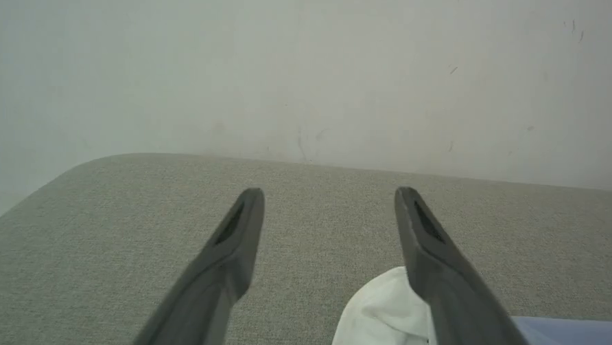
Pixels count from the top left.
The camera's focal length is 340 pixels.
**Estimate, in the real 3D scene, the distance from point 106,47 to point 385,57. Measure in cm. Leave out the unit.**
44.5

**Which is at a greater distance from the camera, point 163,256 or point 106,47?**
point 106,47

**Point 507,24 is how far from point 261,102 in cm? Leave out the unit.**
39.8

**Point 261,102 nearer to the lens than point 77,203? Write 1 for yes and 0 for no.**
0

